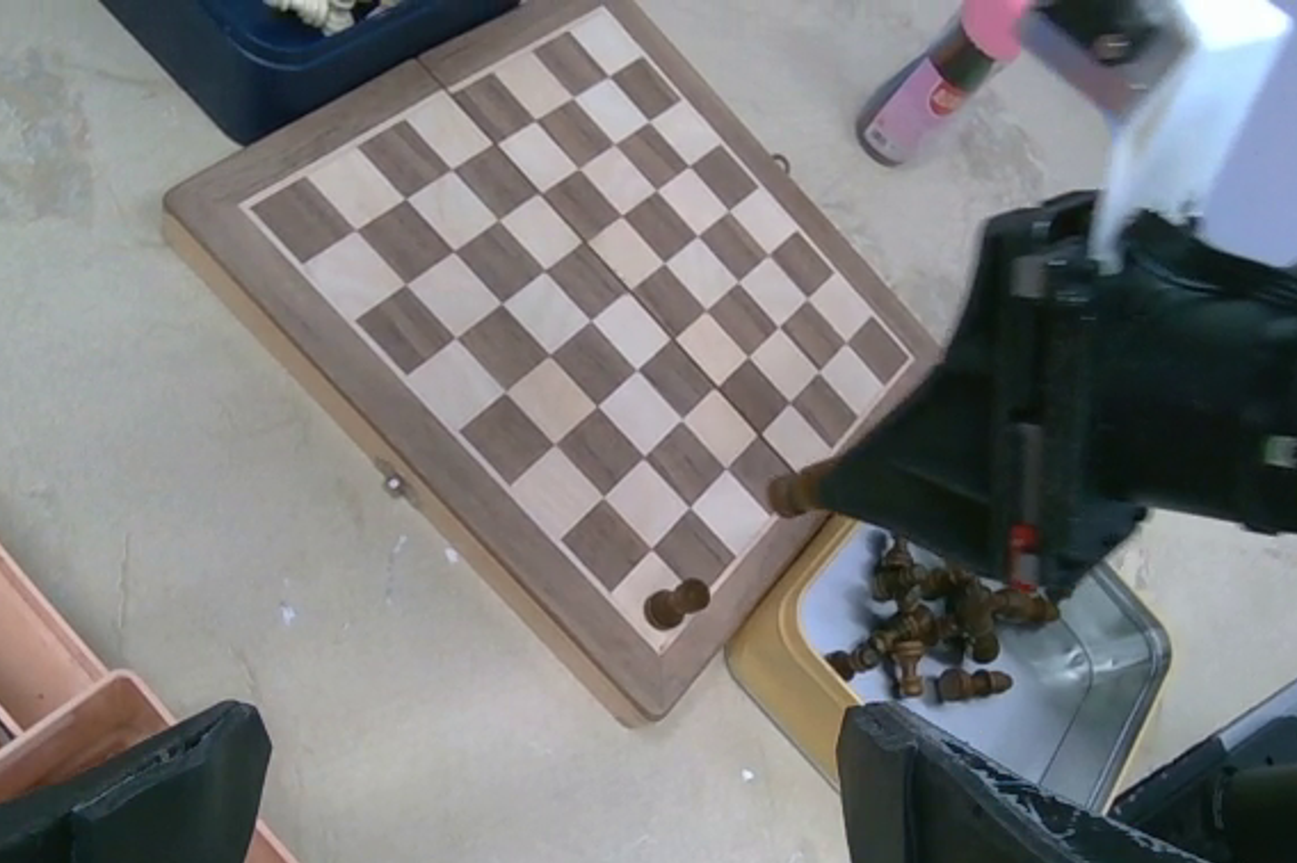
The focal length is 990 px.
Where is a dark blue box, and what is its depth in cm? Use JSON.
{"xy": [261, 69], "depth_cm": 38.7}
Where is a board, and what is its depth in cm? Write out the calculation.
Location: (537, 268)
Opposite edges: (368, 87), (799, 547)
Size in pixels = sqrt((799 - 368)^2 + (547 - 87)^2) = 630 px
Actual size ≈ 28.5 cm
Depth = focal length * actual size / size in pixels = 990 * 28.5 / 630 = 44.8 cm
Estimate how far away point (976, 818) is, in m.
0.100
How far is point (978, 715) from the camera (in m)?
0.510
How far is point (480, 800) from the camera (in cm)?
38.9
